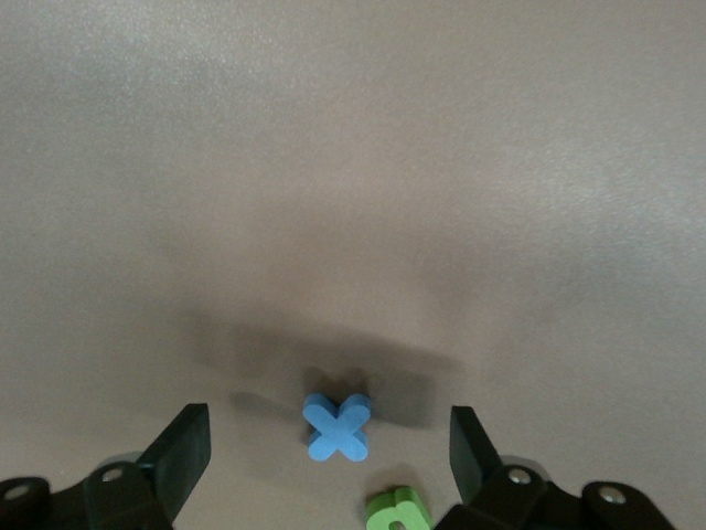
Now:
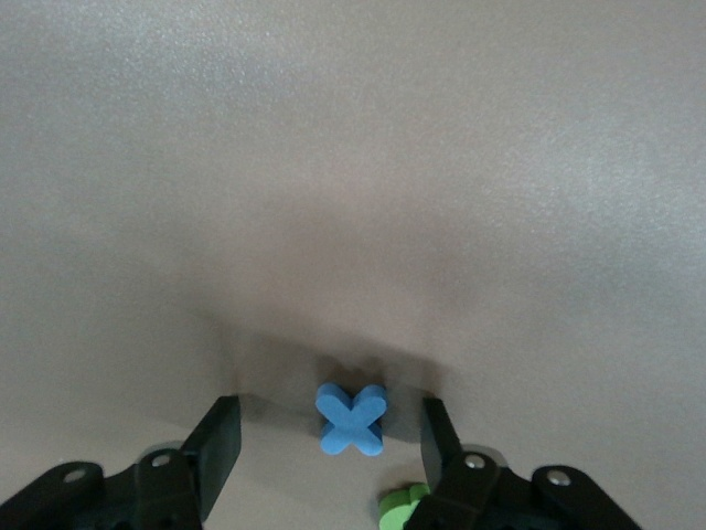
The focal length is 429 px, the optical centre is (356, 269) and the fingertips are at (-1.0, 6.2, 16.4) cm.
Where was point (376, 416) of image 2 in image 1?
[360, 424]
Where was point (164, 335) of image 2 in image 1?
[156, 335]
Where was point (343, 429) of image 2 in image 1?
[330, 437]
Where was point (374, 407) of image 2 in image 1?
[358, 415]
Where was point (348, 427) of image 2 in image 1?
[334, 435]
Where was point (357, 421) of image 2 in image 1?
[343, 428]
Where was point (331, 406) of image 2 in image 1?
[318, 415]
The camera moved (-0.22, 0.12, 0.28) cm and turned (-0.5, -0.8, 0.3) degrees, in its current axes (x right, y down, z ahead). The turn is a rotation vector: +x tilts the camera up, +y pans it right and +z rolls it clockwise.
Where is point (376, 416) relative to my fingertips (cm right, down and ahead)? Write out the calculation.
Same point in image 1: (360, 424)
Lens distortion: small
With the camera's turn undone = (360, 424) rotated by (0.5, 0.8, -0.3) degrees = (367, 420)
Disparity in x = 367 - 376 = -9 px, too small to triangulate
Depth by eye ≈ 14.5 cm
Right of the camera = (x - centre x) × depth / focal length = (376 - 356) × 14.5 / 429 = 0.7 cm
Down from the camera = (y - centre y) × depth / focal length = (416 - 269) × 14.5 / 429 = 5.0 cm
Offset = (right, down, depth) - fingertips = (0.7, 5.0, 14.5) - (-1.0, 6.2, 16.4) = (1.7, -1.2, -1.9) cm
Would the fingertips close on that exact spot? maybe
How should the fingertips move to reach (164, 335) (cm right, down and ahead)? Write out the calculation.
Same point in image 1: (156, 335)
Lens distortion: small
With the camera's turn undone = (156, 335) rotated by (0.5, 0.8, -0.3) degrees = (164, 332)
Disparity in y = 332 - 335 = -3 px, too small to triangulate
Depth by eye ≈ 14.9 cm
Right of the camera = (x - centre x) × depth / focal length = (164 - 356) × 14.9 / 429 = -6.7 cm
Down from the camera = (y - centre y) × depth / focal length = (335 - 269) × 14.9 / 429 = 2.3 cm
Offset = (right, down, depth) - fingertips = (-6.7, 2.3, 14.9) - (-1.0, 6.2, 16.4) = (-5.7, -3.9, -1.5) cm
Would the fingertips close on that exact spot? no
